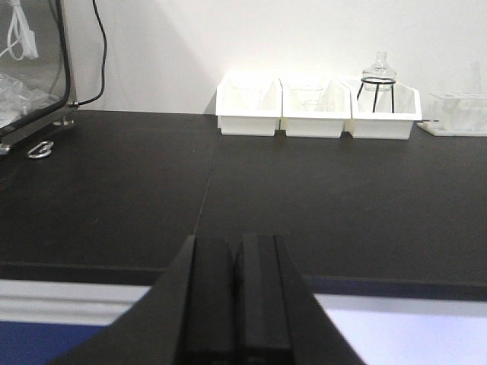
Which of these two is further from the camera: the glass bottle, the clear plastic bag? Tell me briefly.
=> Looks like the glass bottle.
